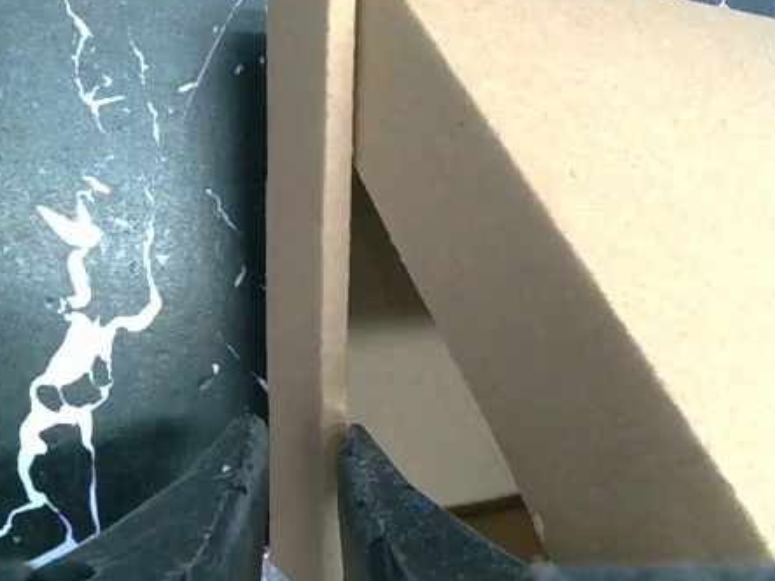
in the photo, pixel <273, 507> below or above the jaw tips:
Below.
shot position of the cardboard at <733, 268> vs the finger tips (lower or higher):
Higher.
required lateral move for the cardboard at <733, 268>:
Right.
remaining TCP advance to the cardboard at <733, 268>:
0.3 inches.
